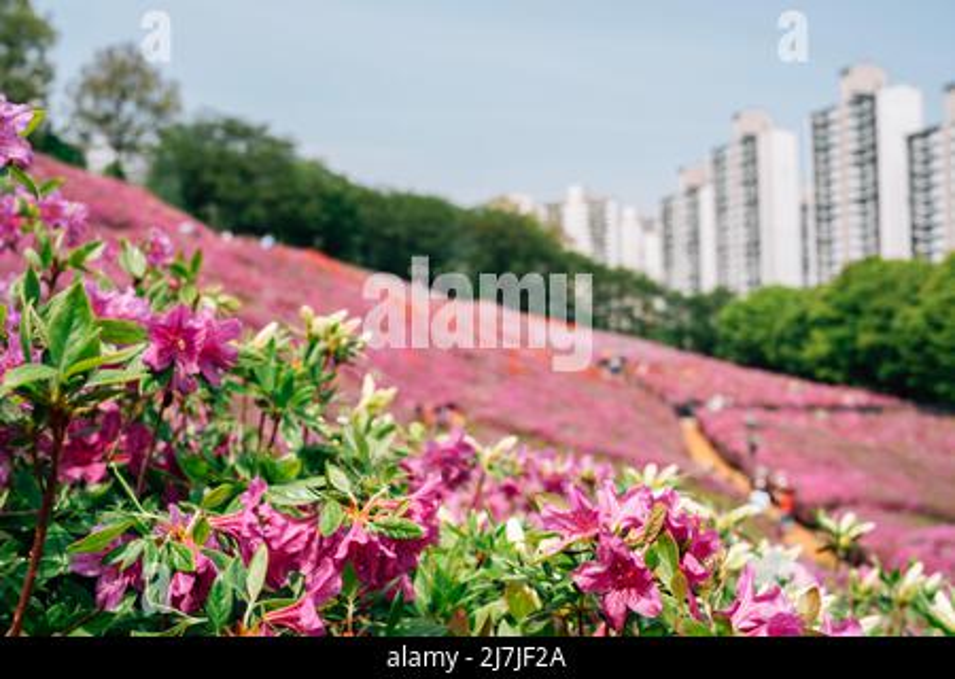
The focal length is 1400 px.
The depth of the azalea blossom at 272,535 is thirty-five inches.
The depth of the pink flower cluster at 620,556 is thirty-five inches.
The depth of pixel 374,544 is thirty-five inches.
The depth of pixel 533,472 is thirty-nine inches.
